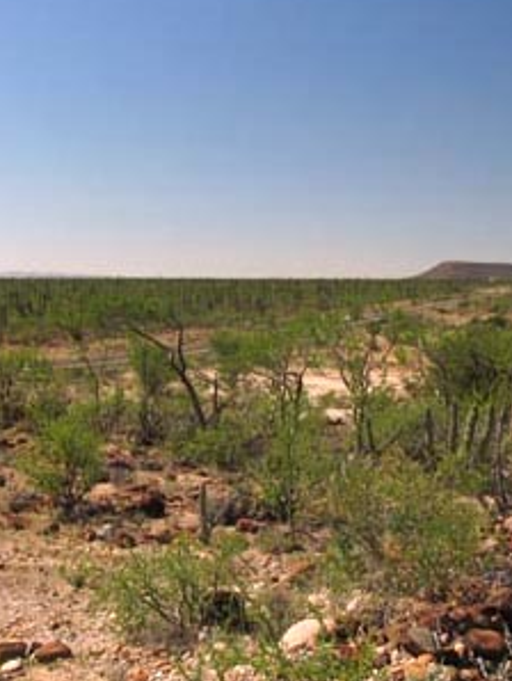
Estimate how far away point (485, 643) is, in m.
7.184
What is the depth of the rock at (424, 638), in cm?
730.1
